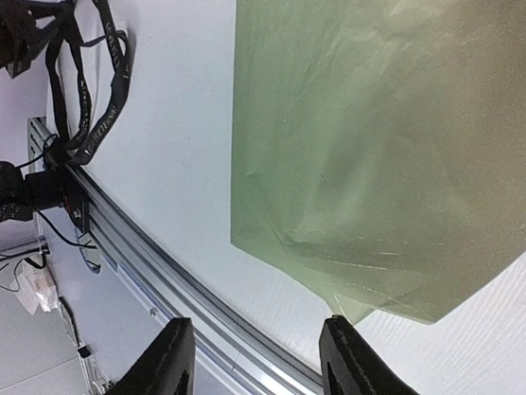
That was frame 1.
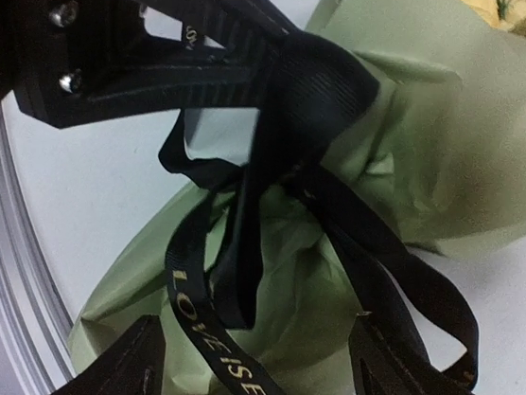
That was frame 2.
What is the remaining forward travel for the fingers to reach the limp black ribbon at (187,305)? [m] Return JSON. {"estimate_m": 0.011}
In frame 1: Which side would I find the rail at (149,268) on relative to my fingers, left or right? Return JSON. {"estimate": "left"}
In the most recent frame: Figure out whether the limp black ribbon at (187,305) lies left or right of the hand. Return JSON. {"estimate": "left"}
